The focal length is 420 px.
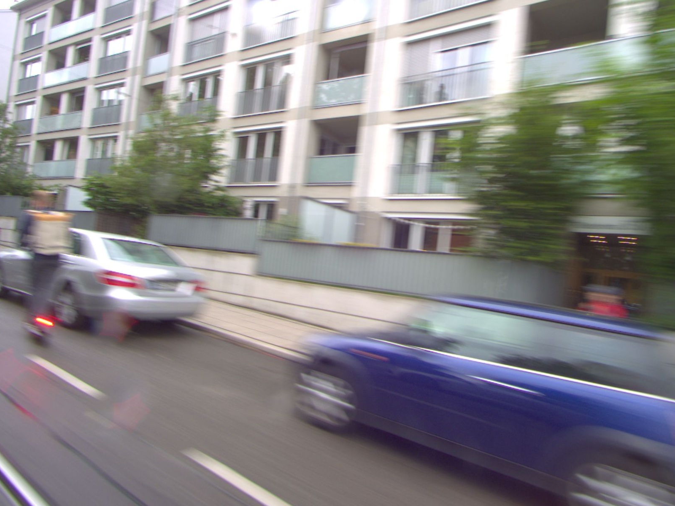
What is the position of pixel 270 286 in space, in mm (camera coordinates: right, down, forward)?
(-1602, 779, 10111)

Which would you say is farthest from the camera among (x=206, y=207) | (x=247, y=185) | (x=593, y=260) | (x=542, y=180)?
(x=247, y=185)

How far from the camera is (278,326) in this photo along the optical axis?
8.49 meters

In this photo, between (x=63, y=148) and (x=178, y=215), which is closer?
(x=178, y=215)

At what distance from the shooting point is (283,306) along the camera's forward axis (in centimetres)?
979

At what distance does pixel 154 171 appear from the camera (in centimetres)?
1361

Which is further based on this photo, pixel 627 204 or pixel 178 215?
pixel 178 215

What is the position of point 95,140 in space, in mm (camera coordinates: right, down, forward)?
(-13572, -6093, 24626)

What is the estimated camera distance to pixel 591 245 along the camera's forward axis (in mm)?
11715

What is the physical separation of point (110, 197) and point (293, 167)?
6.51 m

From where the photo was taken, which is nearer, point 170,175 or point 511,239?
point 511,239

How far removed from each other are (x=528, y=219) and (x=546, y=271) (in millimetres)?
1201

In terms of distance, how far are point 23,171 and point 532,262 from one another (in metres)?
29.7

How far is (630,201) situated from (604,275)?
2.86 m

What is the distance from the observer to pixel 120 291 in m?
6.16

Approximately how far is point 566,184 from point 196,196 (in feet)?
38.7

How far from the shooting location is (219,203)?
1624cm

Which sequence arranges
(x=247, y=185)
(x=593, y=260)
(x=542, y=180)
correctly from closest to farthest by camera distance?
(x=542, y=180) → (x=593, y=260) → (x=247, y=185)

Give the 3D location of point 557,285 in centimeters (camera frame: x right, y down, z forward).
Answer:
(504, 71, 923)

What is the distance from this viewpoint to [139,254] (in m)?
8.32

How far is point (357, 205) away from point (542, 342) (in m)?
11.3

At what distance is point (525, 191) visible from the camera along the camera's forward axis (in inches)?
267

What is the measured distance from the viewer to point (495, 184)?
6.89 metres
